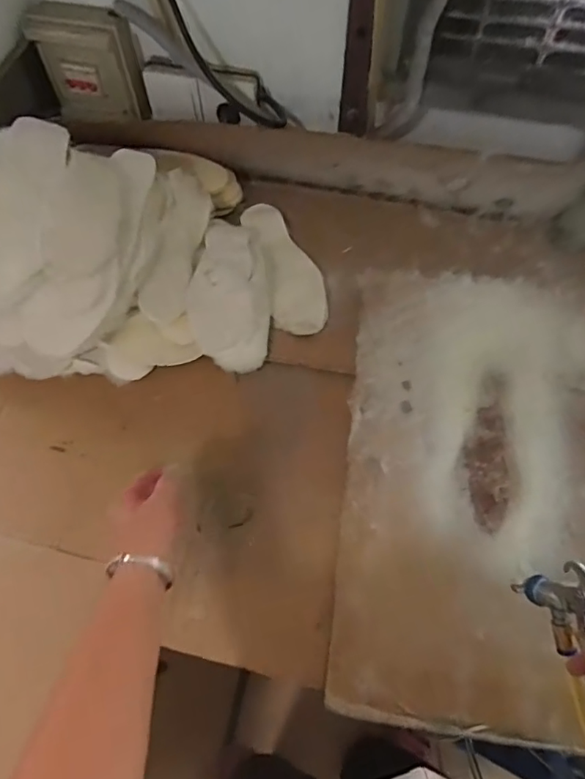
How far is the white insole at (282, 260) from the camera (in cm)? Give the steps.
Opposite edges: (266, 204), (309, 335)
True size ≈ 21.1 cm
Size in pixels = √((309 − 266)² + (335 − 204)²) = 138 px
Focal length ≈ 530 px
Distance from the camera = focal length × true size ÷ size in pixels = 530 × 21.1 ÷ 138 = 81.0 cm
